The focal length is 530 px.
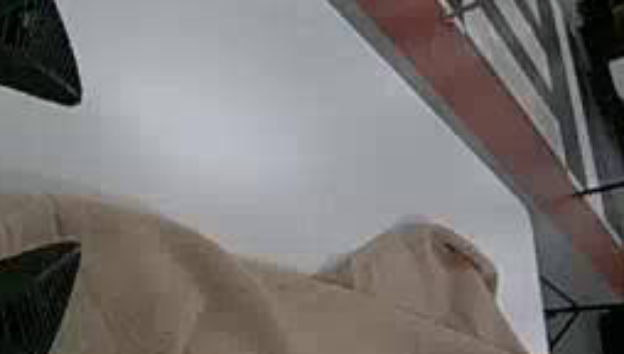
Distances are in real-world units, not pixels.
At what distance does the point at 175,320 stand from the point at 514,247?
0.73 meters

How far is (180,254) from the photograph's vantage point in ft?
1.04

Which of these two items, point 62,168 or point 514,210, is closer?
point 62,168

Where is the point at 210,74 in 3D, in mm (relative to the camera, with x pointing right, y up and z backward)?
(-83, 82, -422)

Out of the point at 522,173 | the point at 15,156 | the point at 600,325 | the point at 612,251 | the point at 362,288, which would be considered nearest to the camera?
the point at 15,156

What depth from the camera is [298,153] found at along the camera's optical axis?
49.1 centimetres

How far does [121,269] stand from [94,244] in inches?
0.81

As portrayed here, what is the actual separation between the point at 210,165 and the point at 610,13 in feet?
31.55

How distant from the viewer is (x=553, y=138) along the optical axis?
5180 millimetres

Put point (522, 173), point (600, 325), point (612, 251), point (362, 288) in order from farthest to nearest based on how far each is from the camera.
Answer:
point (612, 251) > point (600, 325) > point (522, 173) > point (362, 288)

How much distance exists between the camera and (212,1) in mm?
447

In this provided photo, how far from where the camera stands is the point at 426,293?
1.953 feet

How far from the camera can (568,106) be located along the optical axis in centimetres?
616.9

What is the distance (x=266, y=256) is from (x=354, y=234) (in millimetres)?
134

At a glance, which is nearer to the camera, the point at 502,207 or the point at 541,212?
the point at 502,207

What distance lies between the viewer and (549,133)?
5057 mm

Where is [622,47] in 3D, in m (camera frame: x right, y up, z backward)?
(4.660, 1.950, -8.364)

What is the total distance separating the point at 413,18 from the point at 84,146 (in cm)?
308.7

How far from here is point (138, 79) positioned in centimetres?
36.2

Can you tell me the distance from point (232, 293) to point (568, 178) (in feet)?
18.00

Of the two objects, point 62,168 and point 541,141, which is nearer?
point 62,168

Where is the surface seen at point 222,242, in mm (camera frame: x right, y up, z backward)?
(-67, -48, -388)

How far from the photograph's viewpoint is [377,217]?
0.57m
